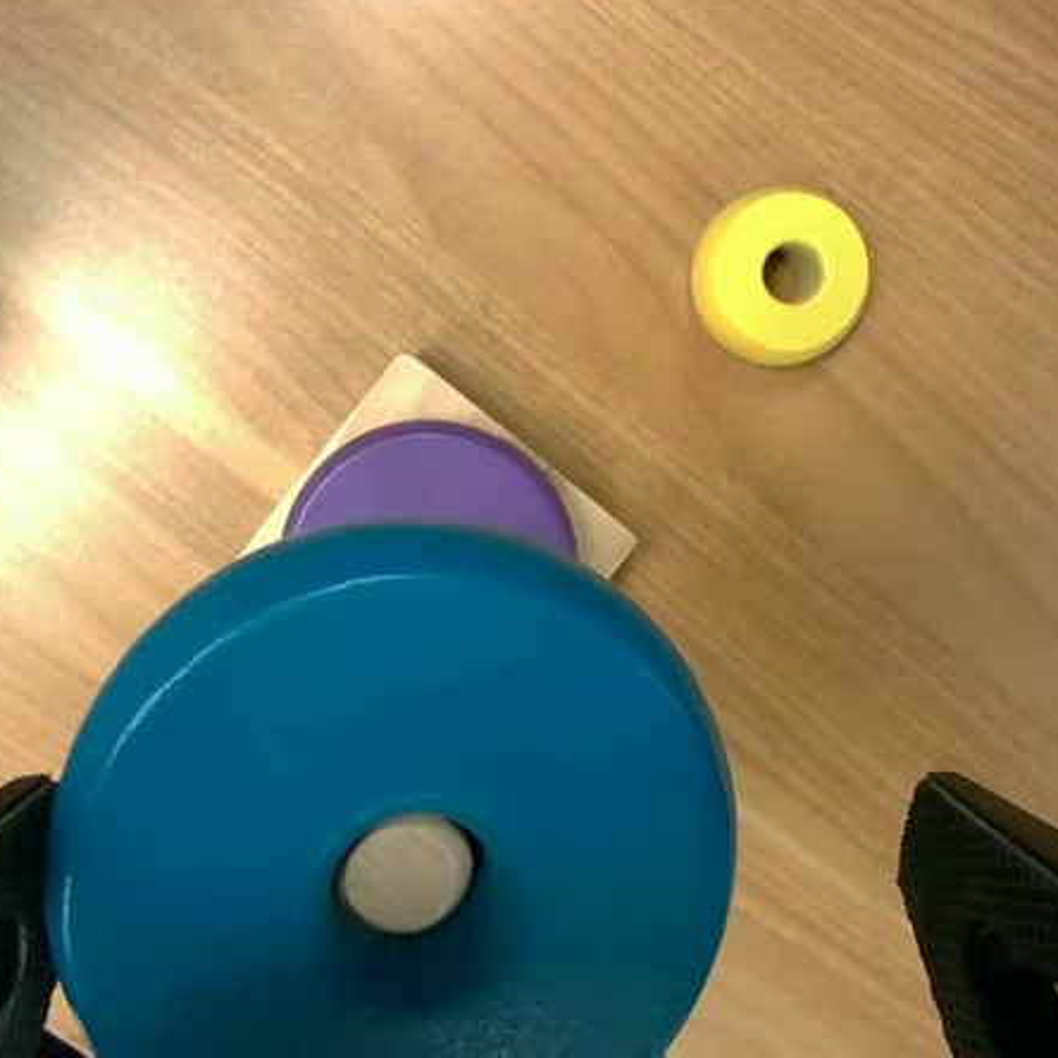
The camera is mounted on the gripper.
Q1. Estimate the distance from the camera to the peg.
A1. Roughly 8.3 cm

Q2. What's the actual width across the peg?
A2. Roughly 1.2 cm

